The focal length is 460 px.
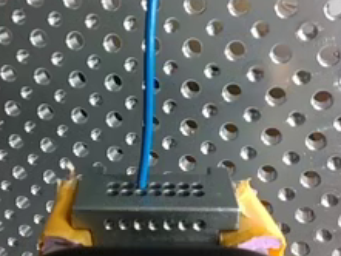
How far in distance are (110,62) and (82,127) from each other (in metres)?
0.041

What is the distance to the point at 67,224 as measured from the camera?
11.4 centimetres

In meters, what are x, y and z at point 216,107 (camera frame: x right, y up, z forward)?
(0.023, 0.010, 0.229)

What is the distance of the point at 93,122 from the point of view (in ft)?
0.812

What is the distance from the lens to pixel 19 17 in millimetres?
237

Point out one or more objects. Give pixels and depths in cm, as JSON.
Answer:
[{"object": "connector", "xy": [154, 201], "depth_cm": 11.2}]

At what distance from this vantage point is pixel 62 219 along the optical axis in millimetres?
116

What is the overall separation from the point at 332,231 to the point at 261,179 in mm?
44

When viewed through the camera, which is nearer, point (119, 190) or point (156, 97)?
point (119, 190)

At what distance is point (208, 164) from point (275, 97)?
0.047 meters

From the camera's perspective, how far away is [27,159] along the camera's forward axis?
0.266 meters

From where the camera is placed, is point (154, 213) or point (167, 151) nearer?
point (154, 213)

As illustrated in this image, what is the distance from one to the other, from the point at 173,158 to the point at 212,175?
0.402 feet

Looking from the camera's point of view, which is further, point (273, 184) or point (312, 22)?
point (273, 184)

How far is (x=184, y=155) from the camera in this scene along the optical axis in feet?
0.794

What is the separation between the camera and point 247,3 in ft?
0.684

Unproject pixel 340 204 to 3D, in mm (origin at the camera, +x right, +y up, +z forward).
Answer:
(83, -37, 232)

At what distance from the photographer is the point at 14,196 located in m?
0.278
